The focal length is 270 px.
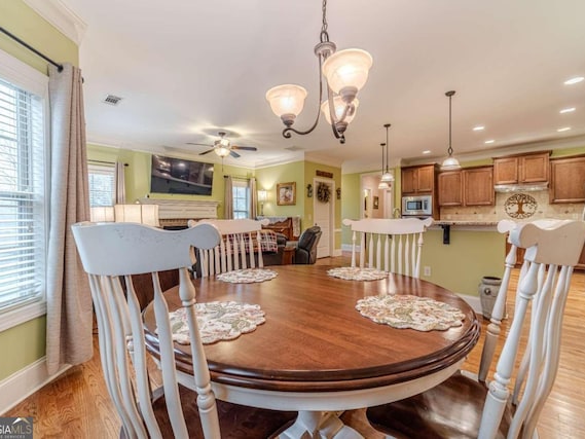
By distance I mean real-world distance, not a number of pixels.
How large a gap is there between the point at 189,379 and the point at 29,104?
87.0 inches

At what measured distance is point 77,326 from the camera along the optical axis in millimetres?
1894

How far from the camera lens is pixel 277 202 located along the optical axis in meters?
7.21

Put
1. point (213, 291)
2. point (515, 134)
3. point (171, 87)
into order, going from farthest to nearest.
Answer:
point (515, 134), point (171, 87), point (213, 291)

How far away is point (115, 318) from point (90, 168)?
5655mm

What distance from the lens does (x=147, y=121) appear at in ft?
14.2

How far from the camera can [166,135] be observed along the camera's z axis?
5.03 m

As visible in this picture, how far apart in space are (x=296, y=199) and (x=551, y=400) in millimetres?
5492

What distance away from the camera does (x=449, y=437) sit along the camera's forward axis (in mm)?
764

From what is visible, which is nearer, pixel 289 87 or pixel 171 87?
pixel 289 87

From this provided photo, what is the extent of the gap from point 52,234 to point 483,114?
5106 millimetres

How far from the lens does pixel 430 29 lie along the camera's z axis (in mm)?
2084

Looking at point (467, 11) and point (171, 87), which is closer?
point (467, 11)

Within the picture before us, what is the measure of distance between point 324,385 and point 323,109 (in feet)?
6.30

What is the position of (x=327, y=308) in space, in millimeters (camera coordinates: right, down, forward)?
(136, 347, 1036)

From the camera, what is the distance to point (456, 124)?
14.1 feet

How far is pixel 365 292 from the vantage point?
4.07 feet

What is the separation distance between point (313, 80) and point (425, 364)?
9.64 ft

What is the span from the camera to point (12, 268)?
1713mm

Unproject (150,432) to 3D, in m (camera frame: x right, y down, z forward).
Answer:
(-0.33, 0.50, 0.63)

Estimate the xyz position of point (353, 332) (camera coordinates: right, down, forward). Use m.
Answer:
(0.19, 0.35, 0.82)

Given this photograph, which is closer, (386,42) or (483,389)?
(483,389)

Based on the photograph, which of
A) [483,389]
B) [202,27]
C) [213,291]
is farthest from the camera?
[202,27]
